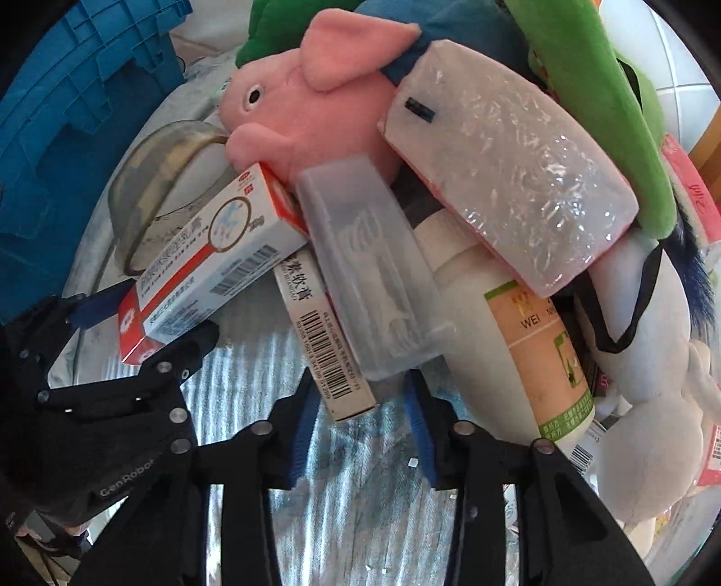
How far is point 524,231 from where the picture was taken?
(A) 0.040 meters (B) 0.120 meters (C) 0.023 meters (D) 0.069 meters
(D) 0.069 meters

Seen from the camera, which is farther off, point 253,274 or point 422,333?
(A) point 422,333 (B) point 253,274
(B) point 253,274

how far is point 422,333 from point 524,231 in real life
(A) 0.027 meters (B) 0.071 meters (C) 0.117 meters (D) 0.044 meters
(D) 0.044 meters

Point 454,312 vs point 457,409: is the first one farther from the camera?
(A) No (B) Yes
(A) No

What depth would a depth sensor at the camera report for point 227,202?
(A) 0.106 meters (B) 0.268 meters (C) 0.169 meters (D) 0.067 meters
(A) 0.106 meters

